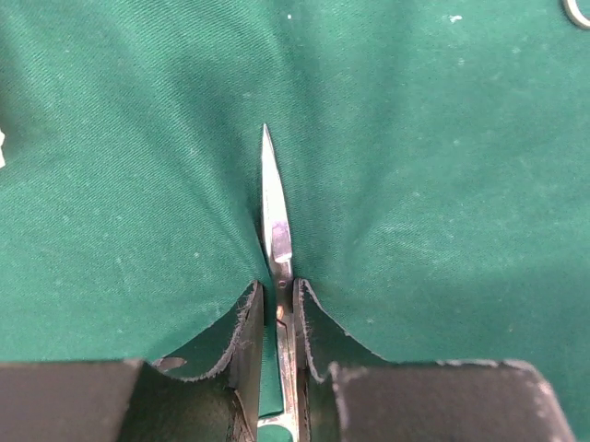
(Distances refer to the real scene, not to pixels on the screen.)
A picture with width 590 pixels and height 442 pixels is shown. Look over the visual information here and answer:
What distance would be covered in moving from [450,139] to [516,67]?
31 mm

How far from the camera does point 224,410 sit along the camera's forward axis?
0.067 meters

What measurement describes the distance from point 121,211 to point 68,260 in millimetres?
33

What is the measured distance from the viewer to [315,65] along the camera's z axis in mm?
119

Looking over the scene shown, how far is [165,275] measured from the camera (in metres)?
0.143

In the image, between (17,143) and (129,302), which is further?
(129,302)

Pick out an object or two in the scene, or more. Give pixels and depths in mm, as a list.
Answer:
- scissors (275, 221): 131 mm

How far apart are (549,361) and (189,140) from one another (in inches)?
7.24

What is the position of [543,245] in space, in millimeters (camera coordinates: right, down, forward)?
(98, 9, 144)

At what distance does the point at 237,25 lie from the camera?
0.115 meters

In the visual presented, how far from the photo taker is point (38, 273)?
0.476 ft

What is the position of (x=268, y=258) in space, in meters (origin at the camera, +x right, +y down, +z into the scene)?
(-0.012, 0.013, 0.137)

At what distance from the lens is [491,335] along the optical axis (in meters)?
0.159

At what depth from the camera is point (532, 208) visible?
13.8 centimetres

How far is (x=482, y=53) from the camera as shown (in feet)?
0.389

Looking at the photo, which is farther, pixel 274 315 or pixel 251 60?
pixel 274 315
